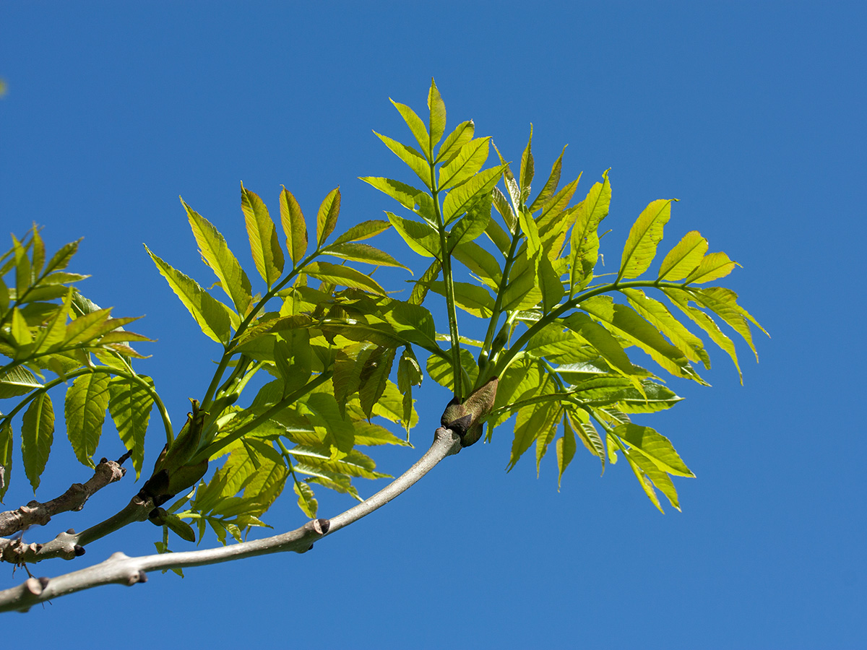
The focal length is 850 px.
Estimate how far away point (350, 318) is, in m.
0.414
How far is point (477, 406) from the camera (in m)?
0.397
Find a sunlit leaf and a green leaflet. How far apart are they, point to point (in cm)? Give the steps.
Sunlit leaf: pixel (218, 260), depth: about 42.5 cm
Green leaflet: pixel (589, 231), depth: about 41.1 cm
Gap in the image plane: about 18.4 cm
Depth gap = 42.5 - 41.1 = 1.4 cm
Distance = sqrt(gap in the image plane^2 + depth gap^2) = sqrt(18.4^2 + 1.4^2) = 18.5 cm
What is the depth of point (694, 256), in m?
0.424
